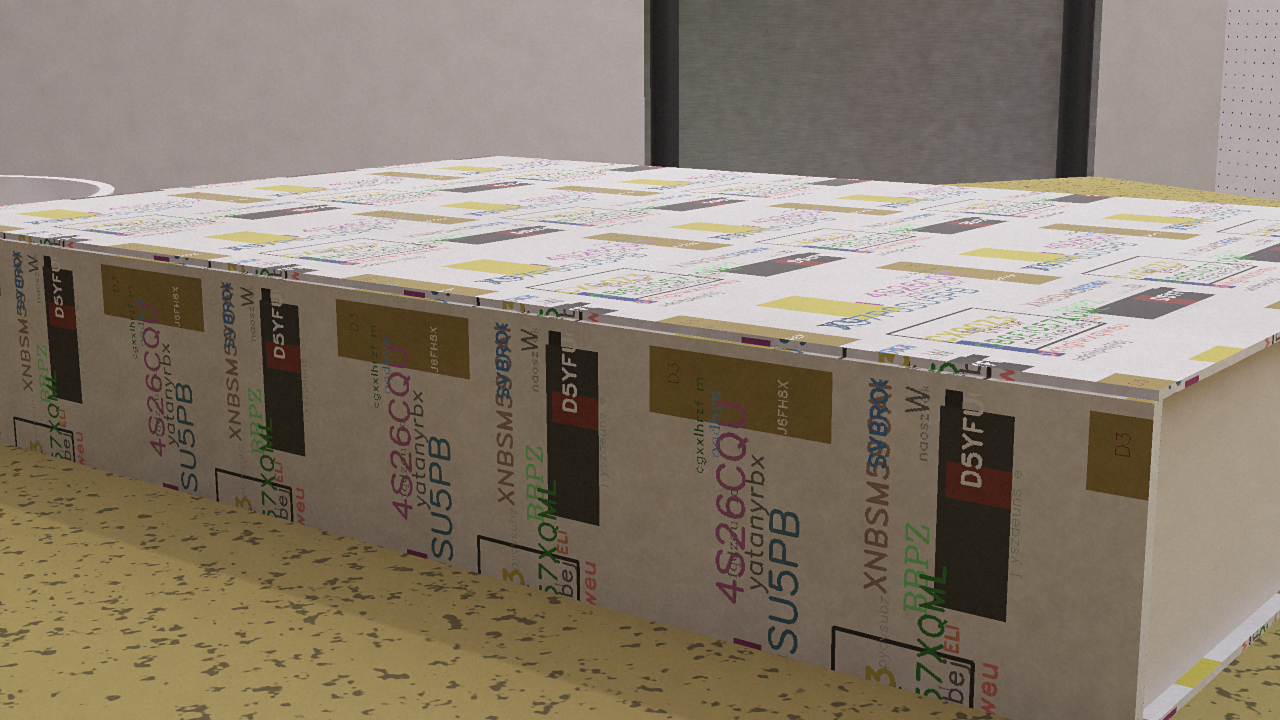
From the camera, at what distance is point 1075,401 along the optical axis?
15.0cm

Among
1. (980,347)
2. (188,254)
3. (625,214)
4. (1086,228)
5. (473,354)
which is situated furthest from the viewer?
(625,214)

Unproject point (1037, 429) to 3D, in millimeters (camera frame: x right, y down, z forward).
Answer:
(37, 6, 153)

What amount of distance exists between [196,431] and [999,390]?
12.4 cm

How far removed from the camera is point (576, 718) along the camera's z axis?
0.525ft

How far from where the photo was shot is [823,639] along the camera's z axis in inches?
6.75

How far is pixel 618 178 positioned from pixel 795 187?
0.039 m

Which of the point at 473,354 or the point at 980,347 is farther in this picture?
the point at 473,354

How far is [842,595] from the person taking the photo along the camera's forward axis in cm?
16.9

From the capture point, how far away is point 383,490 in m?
0.210

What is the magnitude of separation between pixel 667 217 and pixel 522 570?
0.090 metres

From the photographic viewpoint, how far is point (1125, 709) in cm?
15.2

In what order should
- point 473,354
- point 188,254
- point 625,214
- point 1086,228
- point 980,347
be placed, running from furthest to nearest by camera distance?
point 625,214
point 1086,228
point 188,254
point 473,354
point 980,347

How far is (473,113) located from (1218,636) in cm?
292.2

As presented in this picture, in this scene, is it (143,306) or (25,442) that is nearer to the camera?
(143,306)

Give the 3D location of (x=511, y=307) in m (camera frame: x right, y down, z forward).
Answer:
(-0.015, -0.006, 0.192)

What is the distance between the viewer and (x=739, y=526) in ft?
0.577

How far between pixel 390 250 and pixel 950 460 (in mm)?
103

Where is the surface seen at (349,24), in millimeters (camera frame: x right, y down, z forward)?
(-538, -621, 3050)

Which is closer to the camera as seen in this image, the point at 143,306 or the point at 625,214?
the point at 143,306

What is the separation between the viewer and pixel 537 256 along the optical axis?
0.228 m

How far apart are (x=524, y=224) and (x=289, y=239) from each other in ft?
0.124

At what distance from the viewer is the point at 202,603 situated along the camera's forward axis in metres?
0.192
